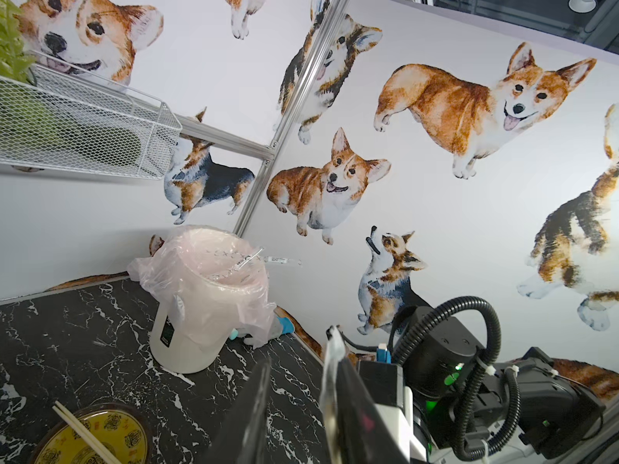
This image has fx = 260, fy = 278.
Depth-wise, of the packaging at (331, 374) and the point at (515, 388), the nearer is the packaging at (331, 374).
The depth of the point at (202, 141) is 687 mm.
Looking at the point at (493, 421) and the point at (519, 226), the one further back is the point at (519, 226).
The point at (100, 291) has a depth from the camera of 612 mm.
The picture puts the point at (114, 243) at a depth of 645 mm.
